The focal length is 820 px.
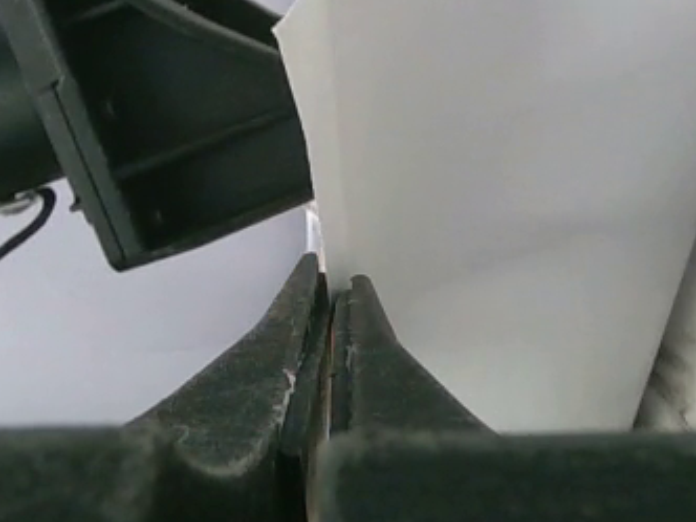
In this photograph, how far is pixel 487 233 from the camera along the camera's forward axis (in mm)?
161

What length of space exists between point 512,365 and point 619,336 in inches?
1.22

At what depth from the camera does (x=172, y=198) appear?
212mm

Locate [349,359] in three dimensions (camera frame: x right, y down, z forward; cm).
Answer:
(0.0, 1.2, 10.2)

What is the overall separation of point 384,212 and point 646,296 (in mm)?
80

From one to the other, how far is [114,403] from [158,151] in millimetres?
665

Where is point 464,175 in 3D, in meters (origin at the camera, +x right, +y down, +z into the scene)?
(0.022, -0.016, 0.153)

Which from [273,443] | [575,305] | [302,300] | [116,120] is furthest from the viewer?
[116,120]

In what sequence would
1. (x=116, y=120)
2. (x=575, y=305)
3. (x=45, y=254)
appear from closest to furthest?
(x=575, y=305) < (x=116, y=120) < (x=45, y=254)

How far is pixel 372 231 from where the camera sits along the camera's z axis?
0.147 meters

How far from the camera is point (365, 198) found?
144 millimetres

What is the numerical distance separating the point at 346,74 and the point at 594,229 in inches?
2.73

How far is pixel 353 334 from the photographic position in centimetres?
11.2

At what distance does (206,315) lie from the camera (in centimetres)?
79.3

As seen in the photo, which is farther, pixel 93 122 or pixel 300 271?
pixel 93 122

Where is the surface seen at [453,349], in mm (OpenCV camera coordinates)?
(22, 18, 172)

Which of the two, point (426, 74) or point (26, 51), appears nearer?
point (426, 74)

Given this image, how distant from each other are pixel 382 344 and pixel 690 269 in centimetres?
12.1

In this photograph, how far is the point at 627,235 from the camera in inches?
7.02

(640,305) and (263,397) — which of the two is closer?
(263,397)

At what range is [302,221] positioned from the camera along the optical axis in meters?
0.762

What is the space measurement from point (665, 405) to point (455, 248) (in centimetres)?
9.2

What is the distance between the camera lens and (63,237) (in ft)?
2.390
